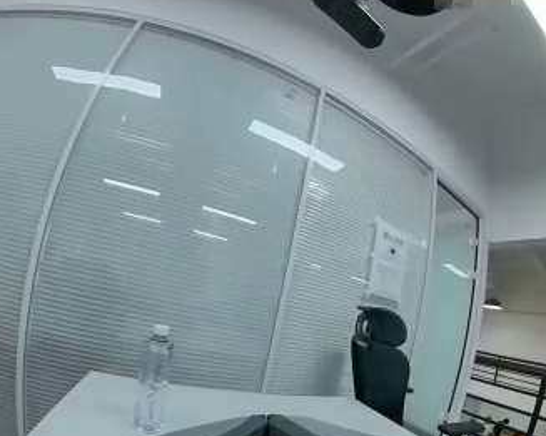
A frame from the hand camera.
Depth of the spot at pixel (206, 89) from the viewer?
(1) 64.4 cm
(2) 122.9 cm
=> (2) 122.9 cm
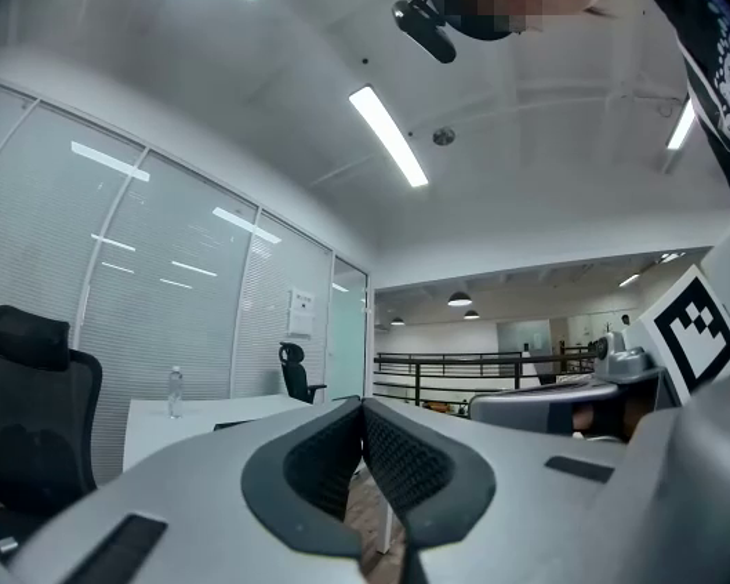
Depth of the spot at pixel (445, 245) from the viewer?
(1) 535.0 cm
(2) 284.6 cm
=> (2) 284.6 cm
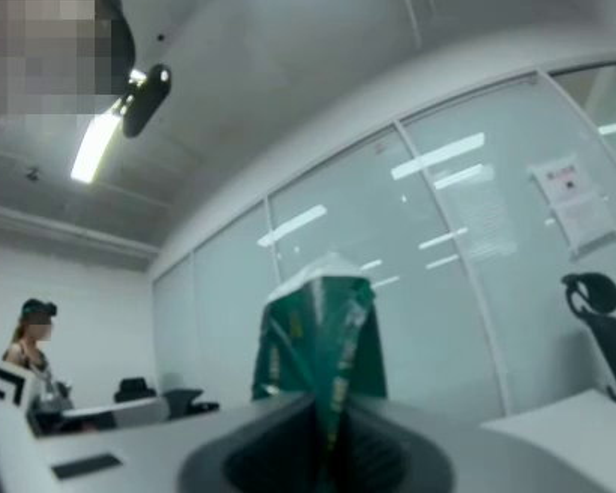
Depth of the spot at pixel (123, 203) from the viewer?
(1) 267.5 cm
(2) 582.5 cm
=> (1) 267.5 cm
